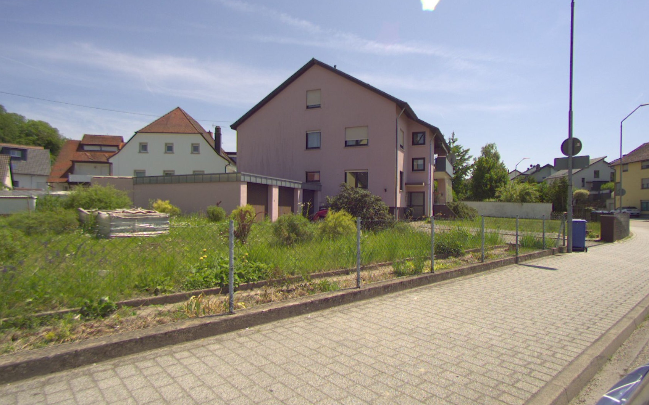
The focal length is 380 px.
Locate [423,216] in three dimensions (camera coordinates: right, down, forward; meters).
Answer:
(7.29, 1.03, 28.32)

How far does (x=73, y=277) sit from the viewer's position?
15.6 ft

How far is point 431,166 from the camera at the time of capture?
28.6m

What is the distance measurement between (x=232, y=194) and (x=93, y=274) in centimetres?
1281

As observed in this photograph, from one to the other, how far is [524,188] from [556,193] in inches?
309

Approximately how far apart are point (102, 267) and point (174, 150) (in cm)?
4246

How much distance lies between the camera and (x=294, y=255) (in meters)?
7.25

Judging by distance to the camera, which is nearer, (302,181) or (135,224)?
(135,224)

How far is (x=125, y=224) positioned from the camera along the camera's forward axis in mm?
9572

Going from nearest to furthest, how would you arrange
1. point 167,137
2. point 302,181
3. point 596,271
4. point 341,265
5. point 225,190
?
point 341,265
point 596,271
point 225,190
point 302,181
point 167,137

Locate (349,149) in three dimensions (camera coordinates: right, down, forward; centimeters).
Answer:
(171, -352, 2613)

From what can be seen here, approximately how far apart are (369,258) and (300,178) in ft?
64.8

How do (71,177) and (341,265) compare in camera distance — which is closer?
(341,265)

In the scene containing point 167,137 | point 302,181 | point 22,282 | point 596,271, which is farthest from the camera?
point 167,137

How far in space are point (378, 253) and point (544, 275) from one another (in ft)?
11.0

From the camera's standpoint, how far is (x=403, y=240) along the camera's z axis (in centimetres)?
998

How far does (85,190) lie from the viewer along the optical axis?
17.0m

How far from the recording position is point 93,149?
55.8 metres

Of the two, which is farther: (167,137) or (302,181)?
(167,137)

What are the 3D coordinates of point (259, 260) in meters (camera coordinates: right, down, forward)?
(-1.20, 1.01, 6.85)

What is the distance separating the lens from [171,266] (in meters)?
5.64

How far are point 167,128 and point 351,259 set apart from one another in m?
42.7

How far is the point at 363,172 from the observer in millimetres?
30260
